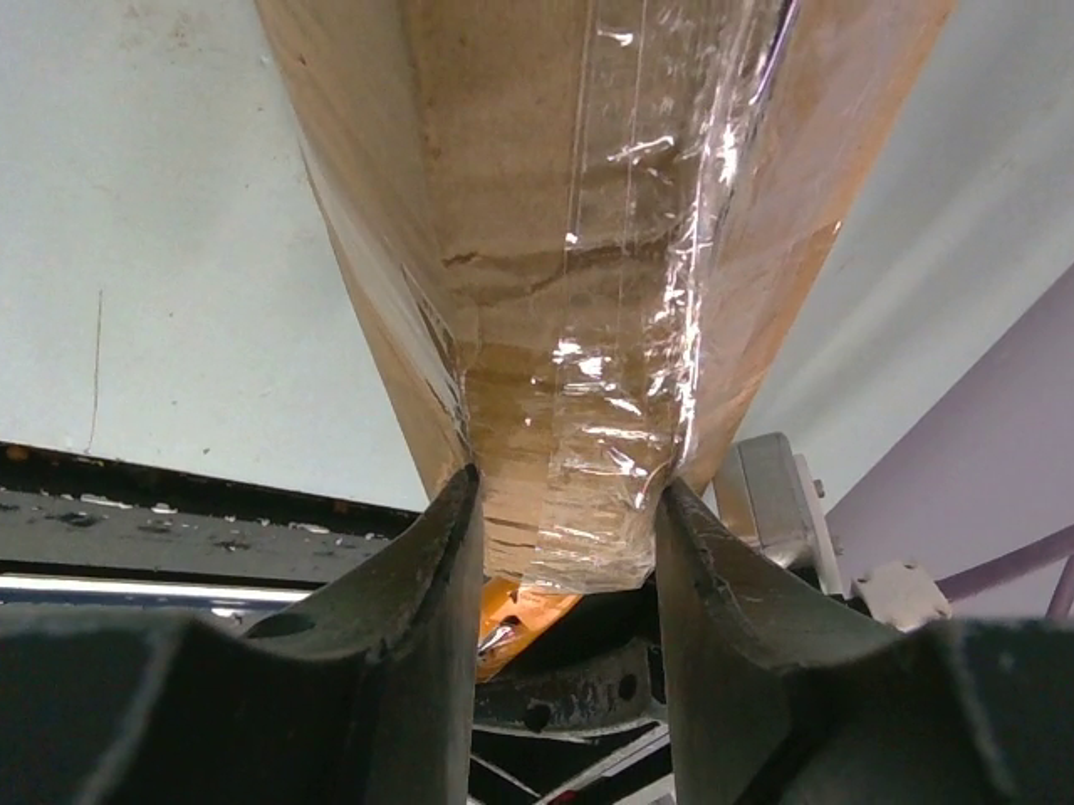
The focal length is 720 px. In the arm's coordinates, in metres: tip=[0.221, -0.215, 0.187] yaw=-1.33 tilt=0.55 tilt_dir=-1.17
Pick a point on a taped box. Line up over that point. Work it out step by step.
Taped box: pixel (589, 160)
Where the gripper would land: (572, 485)
Gap right in the picture: about 0.006 m
Gap up in the picture: about 0.067 m
Picture right, in the arm's axes = (cos(yaw), sin(yaw)) = (cos(-1.33), sin(-1.33)) = (0.238, -0.971)
Picture up, in the arm's axes = (-sin(yaw), cos(yaw)) = (0.971, 0.238)
Move = gap right * picture right + gap up * picture up = 0.006 * (0.238, -0.971) + 0.067 * (0.971, 0.238) = (0.066, 0.010) m
New position = tip + move = (0.221, -0.215) + (0.066, 0.010) = (0.287, -0.205) m
Distance to move = sqrt(0.066^2 + 0.010^2) = 0.067 m
Already lined up (within 0.02 m)? 0.067 >= 0.02, so no
